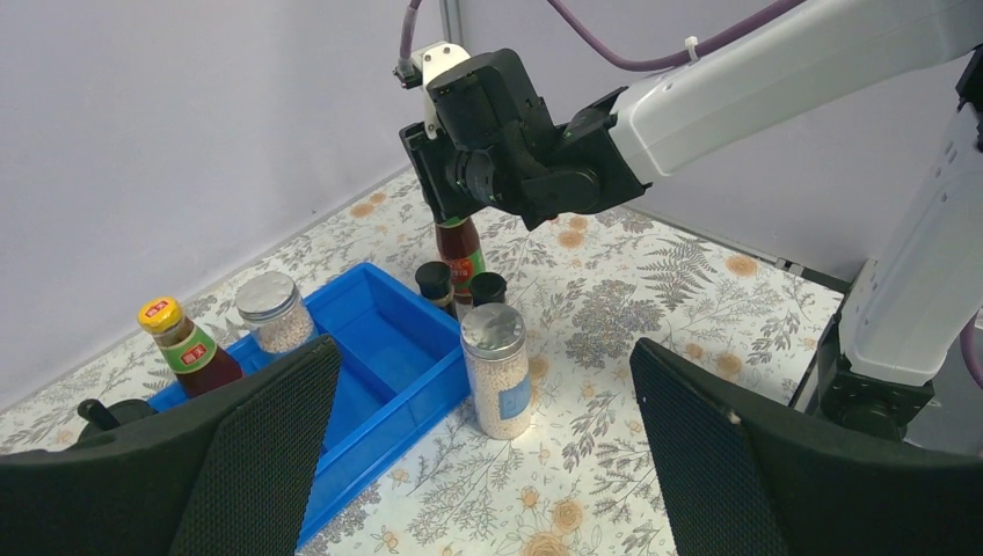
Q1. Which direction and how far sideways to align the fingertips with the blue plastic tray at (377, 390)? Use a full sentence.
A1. The lateral shift required before the jaws line up with the blue plastic tray is 12.9 cm left.

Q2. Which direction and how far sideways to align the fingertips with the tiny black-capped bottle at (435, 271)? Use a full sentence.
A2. The lateral shift required before the jaws line up with the tiny black-capped bottle at (435, 271) is 6.5 cm left.

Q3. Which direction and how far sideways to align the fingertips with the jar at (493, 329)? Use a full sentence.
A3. The lateral shift required before the jaws line up with the jar at (493, 329) is 0.1 cm right.

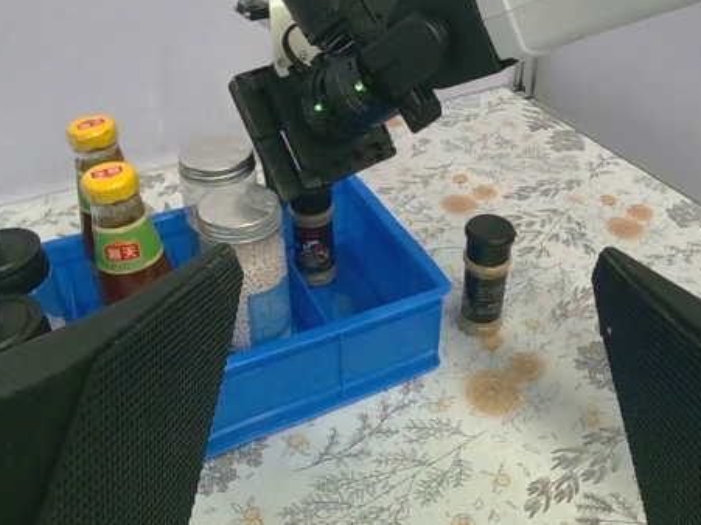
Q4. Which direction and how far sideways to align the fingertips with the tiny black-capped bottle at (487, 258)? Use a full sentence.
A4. The lateral shift required before the jaws line up with the tiny black-capped bottle at (487, 258) is 4.8 cm right.

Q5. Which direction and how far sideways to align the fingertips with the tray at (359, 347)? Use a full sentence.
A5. The lateral shift required before the jaws line up with the tray is 4.9 cm left.

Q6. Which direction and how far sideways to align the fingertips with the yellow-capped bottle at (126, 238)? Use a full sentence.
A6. The lateral shift required before the jaws line up with the yellow-capped bottle at (126, 238) is 19.1 cm left.

